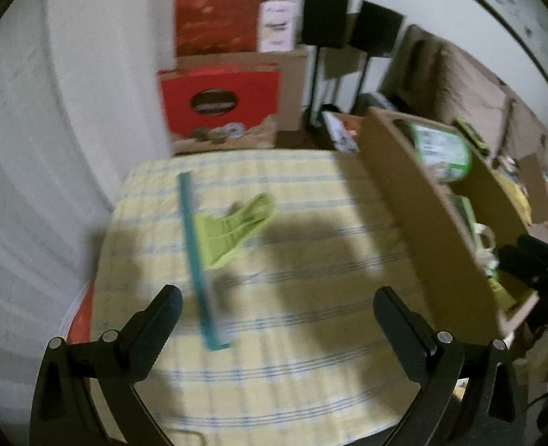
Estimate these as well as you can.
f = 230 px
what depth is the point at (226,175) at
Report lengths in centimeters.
31.2 centimeters.
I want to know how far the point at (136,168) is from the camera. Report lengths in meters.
0.318 meters.
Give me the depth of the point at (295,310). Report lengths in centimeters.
21.2 centimeters.
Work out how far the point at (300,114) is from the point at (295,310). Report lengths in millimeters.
611 millimeters.
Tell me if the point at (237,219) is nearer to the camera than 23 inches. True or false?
True.
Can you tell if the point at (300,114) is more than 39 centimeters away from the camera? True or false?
True.
